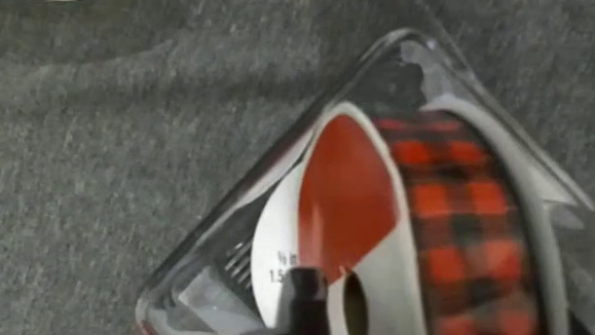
Seen from the camera, the red-and-black plaid ribbon spool at (480, 275) lies at a depth of 0.143 meters.
The depth at the surface at (148, 233) is 0.249 meters.
As far as I can tell, the white spool at (268, 236) is 0.218 meters from the camera.
